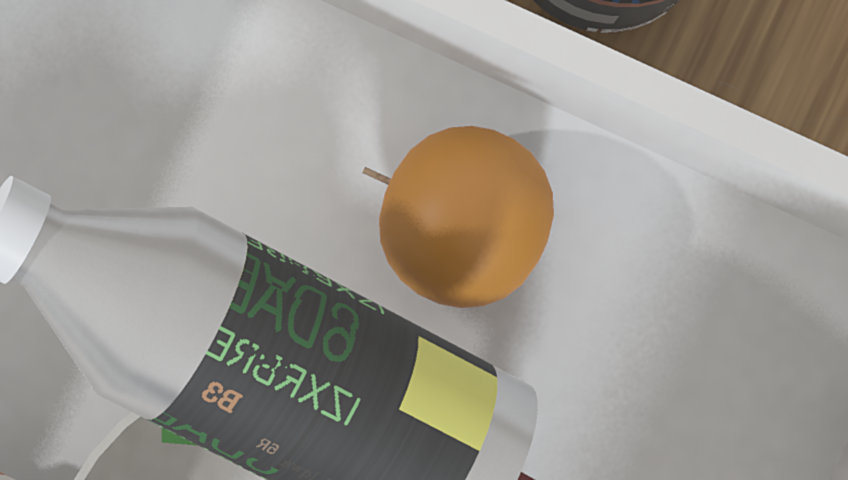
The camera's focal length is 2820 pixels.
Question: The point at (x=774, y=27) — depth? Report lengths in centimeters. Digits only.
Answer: 102.0

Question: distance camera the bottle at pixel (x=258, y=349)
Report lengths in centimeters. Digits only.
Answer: 84.2

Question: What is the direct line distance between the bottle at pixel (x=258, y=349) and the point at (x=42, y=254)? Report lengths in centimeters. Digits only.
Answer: 7.1

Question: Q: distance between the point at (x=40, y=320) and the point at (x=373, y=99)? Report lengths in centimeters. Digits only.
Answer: 14.4

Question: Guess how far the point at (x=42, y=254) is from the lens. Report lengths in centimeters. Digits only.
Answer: 84.2

